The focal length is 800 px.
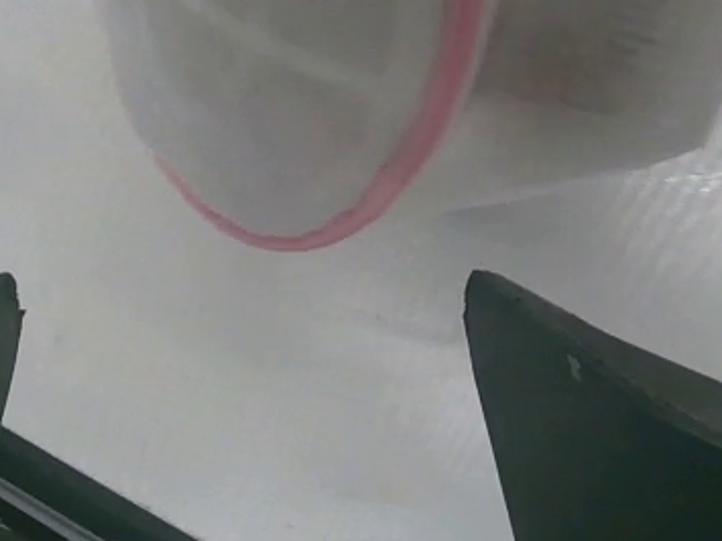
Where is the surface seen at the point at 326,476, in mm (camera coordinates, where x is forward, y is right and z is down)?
(264, -12, 66)

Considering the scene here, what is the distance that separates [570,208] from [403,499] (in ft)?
0.34

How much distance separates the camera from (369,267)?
0.24 metres

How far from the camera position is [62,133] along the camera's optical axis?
0.838ft

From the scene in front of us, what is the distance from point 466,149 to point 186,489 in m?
0.15

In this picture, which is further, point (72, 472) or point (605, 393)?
point (72, 472)

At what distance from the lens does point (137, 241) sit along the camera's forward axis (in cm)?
25.9

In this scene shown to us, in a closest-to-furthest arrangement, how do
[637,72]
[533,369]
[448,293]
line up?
[533,369] → [637,72] → [448,293]

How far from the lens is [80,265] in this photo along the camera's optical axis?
10.44 inches

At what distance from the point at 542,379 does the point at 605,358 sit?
0.01m

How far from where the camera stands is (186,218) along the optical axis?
0.25 m

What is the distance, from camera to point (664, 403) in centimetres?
9.2

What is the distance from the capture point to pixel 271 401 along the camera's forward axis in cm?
26.2

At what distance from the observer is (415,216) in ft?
0.78

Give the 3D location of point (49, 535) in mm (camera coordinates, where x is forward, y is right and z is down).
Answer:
(293, -117, 100)

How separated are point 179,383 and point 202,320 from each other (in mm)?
25

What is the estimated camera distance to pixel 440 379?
249mm

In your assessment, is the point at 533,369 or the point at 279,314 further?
the point at 279,314

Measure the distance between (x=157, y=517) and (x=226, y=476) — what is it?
0.111ft

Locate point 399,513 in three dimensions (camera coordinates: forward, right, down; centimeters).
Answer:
(26.2, 1.1, 7.6)

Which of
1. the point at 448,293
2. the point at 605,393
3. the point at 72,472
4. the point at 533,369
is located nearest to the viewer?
the point at 605,393

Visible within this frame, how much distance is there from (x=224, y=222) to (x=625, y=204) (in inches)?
4.56
